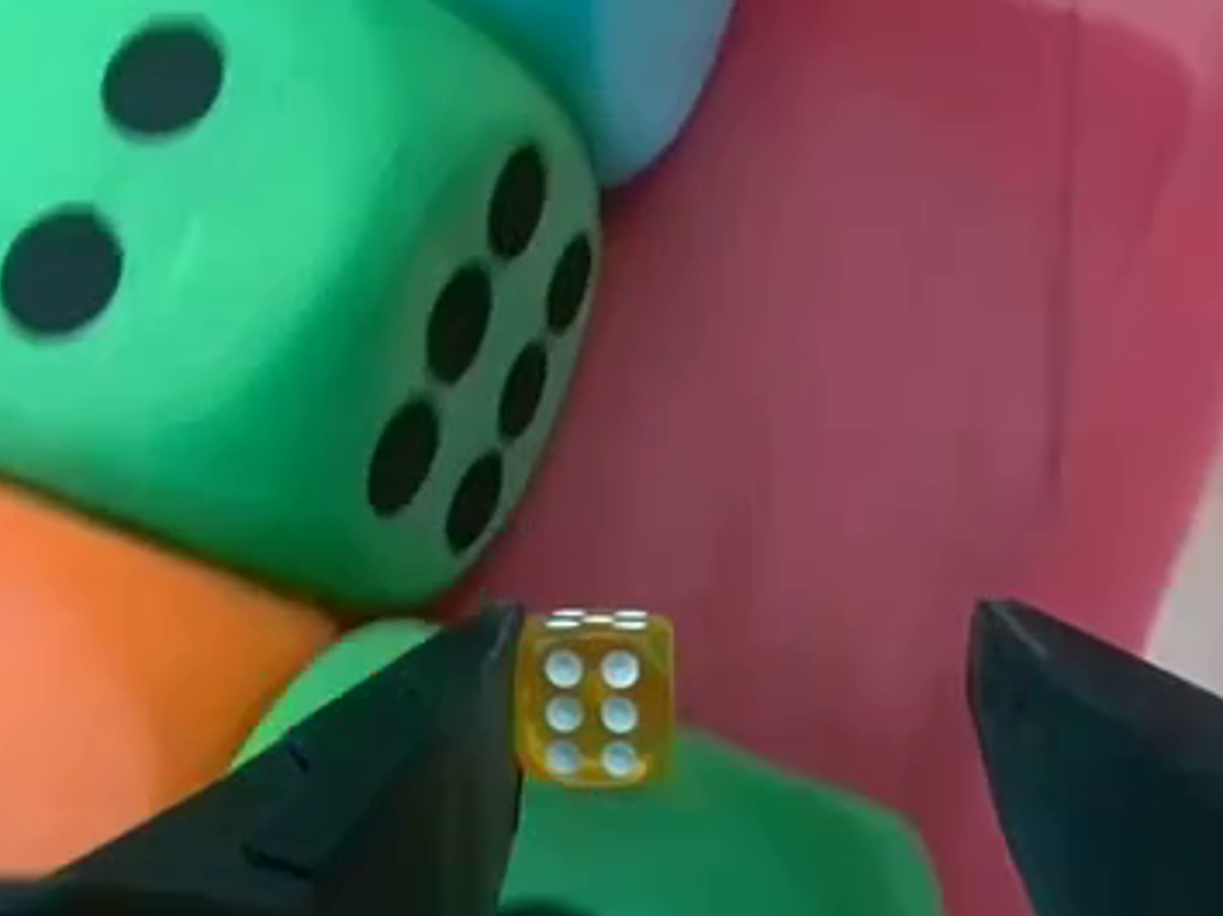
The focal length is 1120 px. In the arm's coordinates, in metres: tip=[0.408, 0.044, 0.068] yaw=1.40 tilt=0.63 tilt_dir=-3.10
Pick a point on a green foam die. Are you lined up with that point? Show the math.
Green foam die: pixel (730, 886)
Spot straight below the gripper: (792, 685)
Gap right in the picture ~ -0.003 m
Gap up in the picture ~ -0.023 m
Picture right, in the arm's axes = (cos(yaw), sin(yaw)) = (cos(1.40), sin(1.40)) = (0.170, 0.985)
Picture up, in the arm's axes = (-sin(yaw), cos(yaw)) = (-0.985, 0.170)
Move = gap right * picture right + gap up * picture up = -0.003 * (0.170, 0.985) + (-0.023) * (-0.985, 0.170) = (0.022, -0.007) m
Goal = tip + move = (0.408, 0.044) + (0.022, -0.007) = (0.430, 0.037) m
Distance to move = sqrt(0.022**2 + (-0.007)**2) = 0.023 m
Lined up (within 0.02 m)? 0.023 >= 0.02, so no
